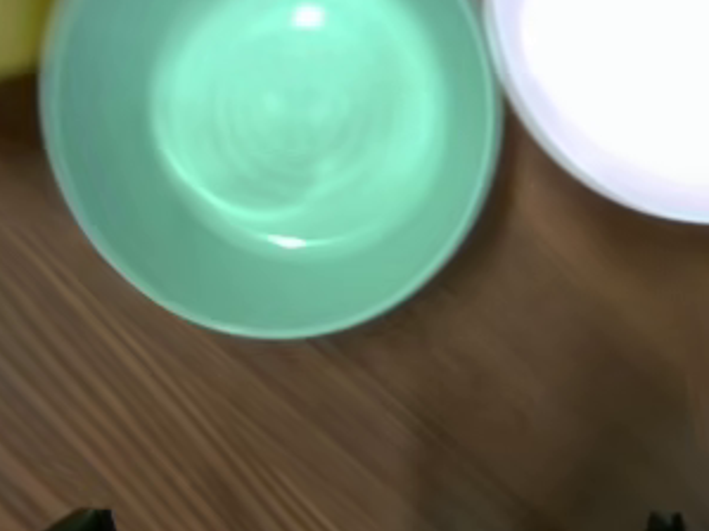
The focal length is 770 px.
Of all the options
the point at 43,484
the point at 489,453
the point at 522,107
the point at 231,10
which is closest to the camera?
the point at 522,107

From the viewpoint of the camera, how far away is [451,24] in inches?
8.30

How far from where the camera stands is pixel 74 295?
10.94 inches

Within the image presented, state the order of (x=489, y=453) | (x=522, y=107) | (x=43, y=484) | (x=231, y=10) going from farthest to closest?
1. (x=43, y=484)
2. (x=489, y=453)
3. (x=231, y=10)
4. (x=522, y=107)

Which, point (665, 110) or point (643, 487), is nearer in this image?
point (665, 110)

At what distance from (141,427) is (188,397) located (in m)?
0.023

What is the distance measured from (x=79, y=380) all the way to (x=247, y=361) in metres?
0.064

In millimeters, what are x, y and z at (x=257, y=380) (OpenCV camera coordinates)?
(-34, 41, 275)

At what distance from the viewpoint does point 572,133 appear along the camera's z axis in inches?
9.37

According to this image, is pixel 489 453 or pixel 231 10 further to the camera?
pixel 489 453

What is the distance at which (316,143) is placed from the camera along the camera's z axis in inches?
9.99

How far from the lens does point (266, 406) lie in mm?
277

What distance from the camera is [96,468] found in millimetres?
291

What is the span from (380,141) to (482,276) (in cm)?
5.6

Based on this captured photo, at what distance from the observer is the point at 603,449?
0.263m

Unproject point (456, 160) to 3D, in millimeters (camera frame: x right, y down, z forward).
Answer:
(31, -31, 229)

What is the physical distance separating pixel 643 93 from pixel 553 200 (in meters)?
0.043

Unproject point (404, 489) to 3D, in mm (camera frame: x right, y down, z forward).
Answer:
(18, 81, 276)

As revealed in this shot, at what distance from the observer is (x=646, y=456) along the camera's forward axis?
0.859 ft

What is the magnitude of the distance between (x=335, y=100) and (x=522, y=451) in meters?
0.136

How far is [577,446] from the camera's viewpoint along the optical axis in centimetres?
26.4

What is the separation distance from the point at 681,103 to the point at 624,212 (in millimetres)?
38

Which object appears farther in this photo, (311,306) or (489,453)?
(489,453)
